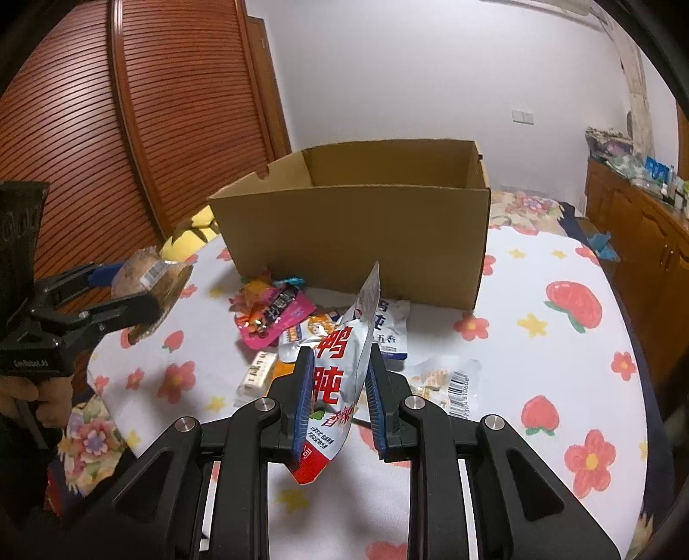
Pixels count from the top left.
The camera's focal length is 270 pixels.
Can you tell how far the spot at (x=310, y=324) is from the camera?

The spot at (x=310, y=324) sits about 234 mm away.

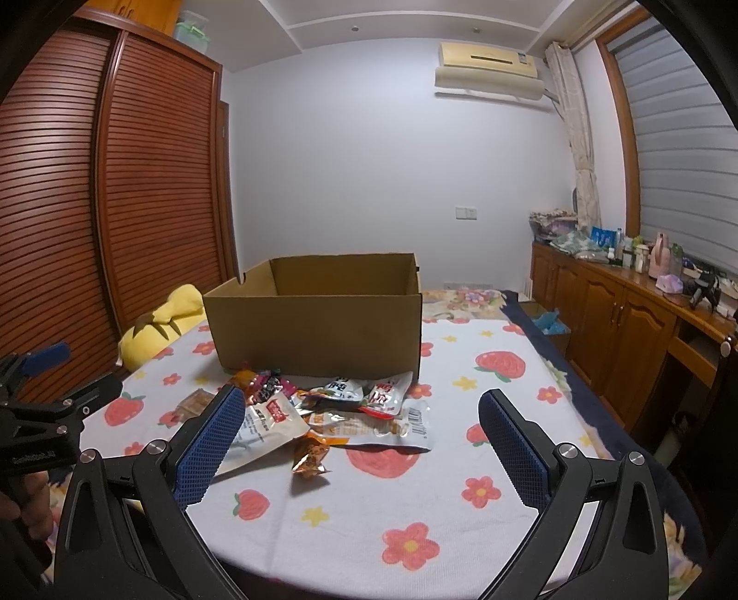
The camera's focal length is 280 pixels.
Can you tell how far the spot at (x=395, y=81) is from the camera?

The spot at (x=395, y=81) sits about 1701 mm away.

